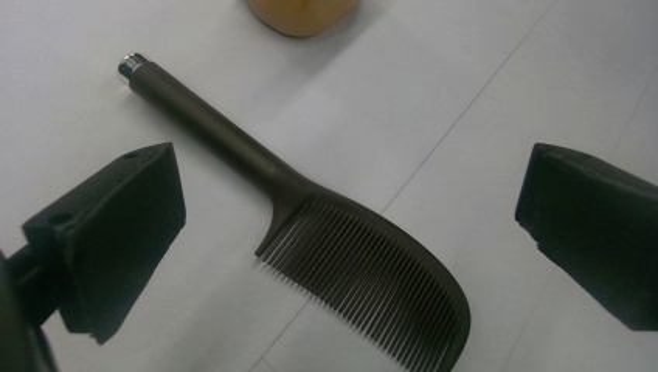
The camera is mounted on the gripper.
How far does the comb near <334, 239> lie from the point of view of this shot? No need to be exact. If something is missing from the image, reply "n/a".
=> about 16 cm
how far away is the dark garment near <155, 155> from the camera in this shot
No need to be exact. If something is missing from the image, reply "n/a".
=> n/a
